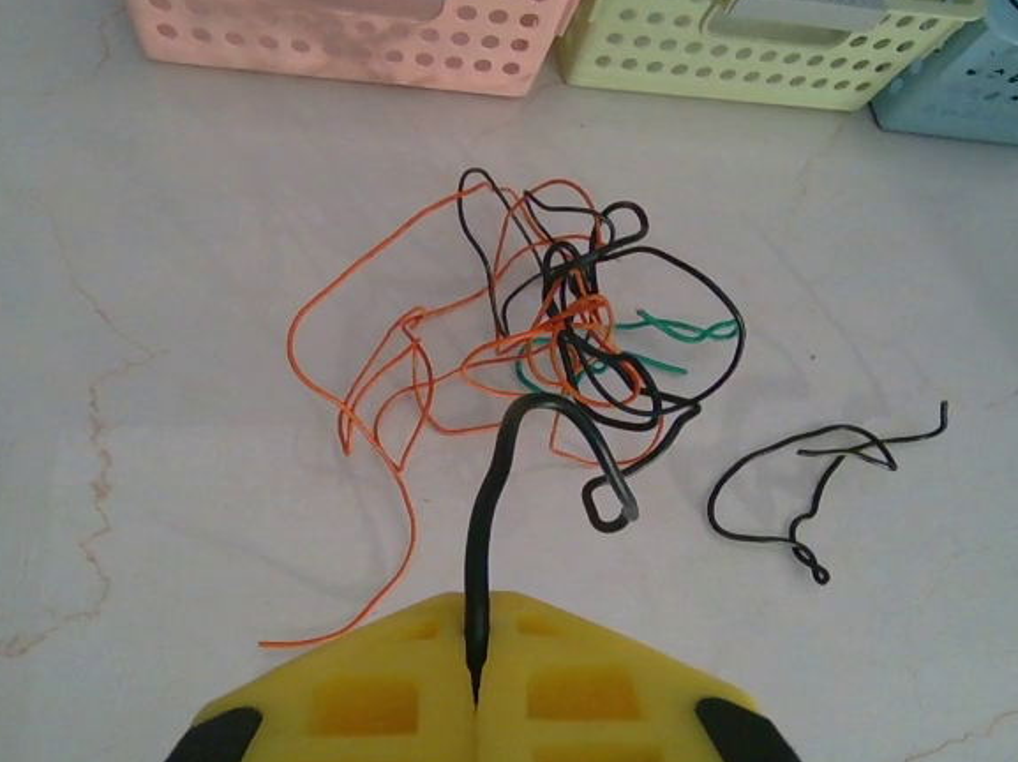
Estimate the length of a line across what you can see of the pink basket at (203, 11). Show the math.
Actual span ≈ 19.3 cm
Opposite edges: (134, 22), (567, 22)
Span in the image = 567 − 134 = 433 px
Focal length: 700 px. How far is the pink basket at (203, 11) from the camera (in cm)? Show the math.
Distance = focal length × actual span ÷ span in the image = 700 × 19.3 ÷ 433 = 31.2 cm
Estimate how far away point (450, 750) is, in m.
0.060
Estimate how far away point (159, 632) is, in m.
0.240
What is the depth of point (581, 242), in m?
0.341
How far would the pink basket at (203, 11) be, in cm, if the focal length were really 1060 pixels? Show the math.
Distance = focal length × actual span ÷ span in the image = 1060 × 19.3 ÷ 433 = 47.2 cm
